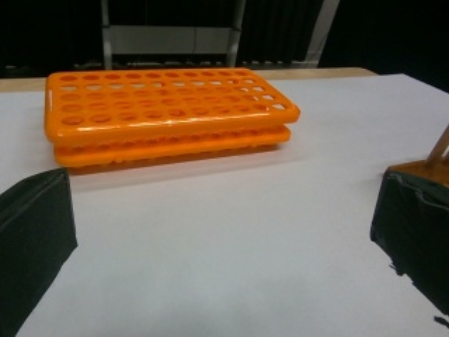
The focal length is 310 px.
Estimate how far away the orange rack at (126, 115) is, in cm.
29.4
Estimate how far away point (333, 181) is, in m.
0.30
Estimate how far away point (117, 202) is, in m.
0.25
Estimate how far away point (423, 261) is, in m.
0.07
